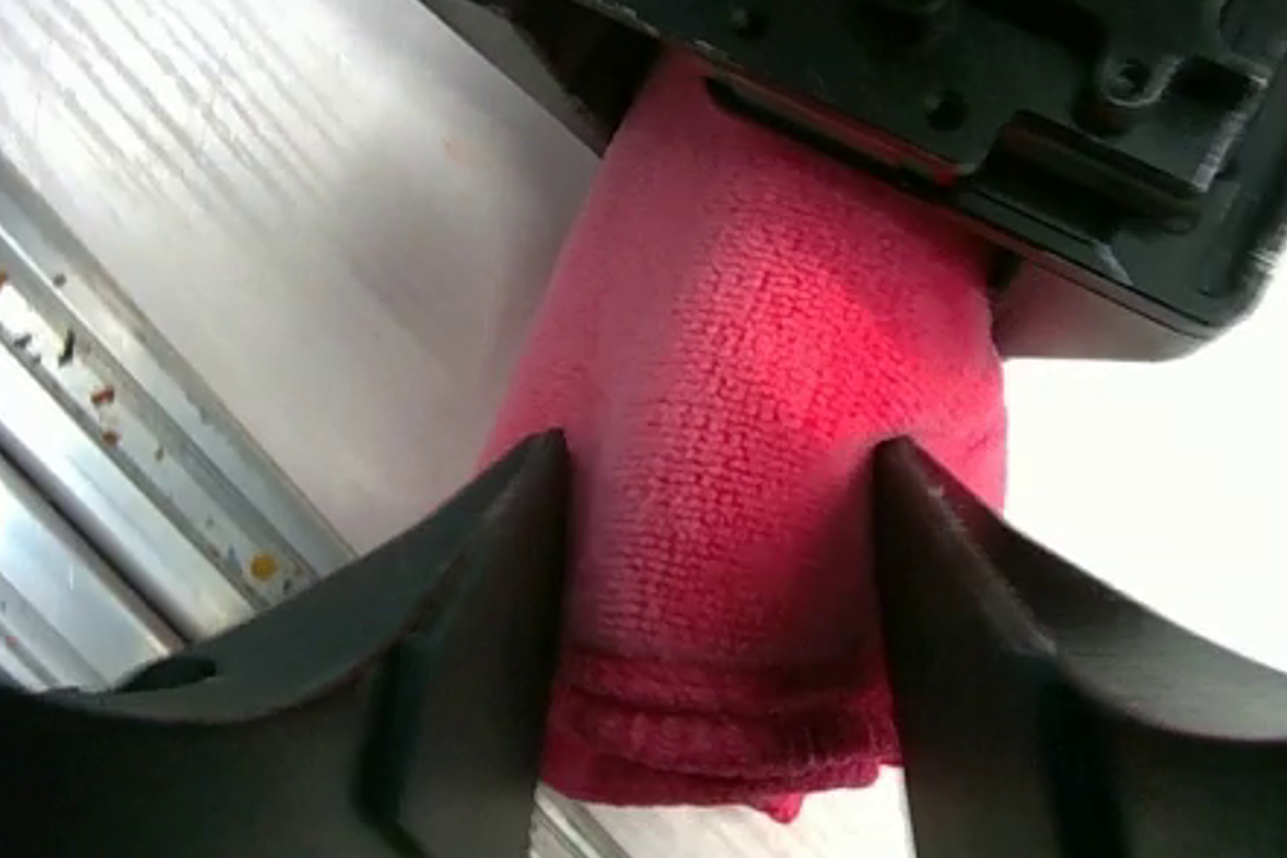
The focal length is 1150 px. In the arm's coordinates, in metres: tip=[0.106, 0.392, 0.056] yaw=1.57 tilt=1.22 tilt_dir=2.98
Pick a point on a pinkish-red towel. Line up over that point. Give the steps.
Pinkish-red towel: at (760, 316)
Spot straight below the gripper: (719, 465)
Gap right in the picture ≈ -0.006 m, ignoring height (the point only appears right of the landing spot because of the viewpoint)
Gap up in the picture ≈ 0.012 m
Picture right, in the arm's axes = (cos(yaw), sin(yaw)) = (cos(1.57), sin(1.57)) = (0.001, 1.000)
Picture up, in the arm's axes = (-sin(yaw), cos(yaw)) = (-1.000, 0.001)
Move = gap right · picture right + gap up · picture up = -0.006 · (0.001, 1.000) + 0.012 · (-1.000, 0.001) = (-0.012, -0.006) m
New position = tip + move = (0.106, 0.392) + (-0.012, -0.006) = (0.094, 0.386) m
Length of the move = √((-0.012)² + (-0.006)²) = 0.013 m
Already lined up (within 0.02 m)? 0.013 < 0.02, so yes
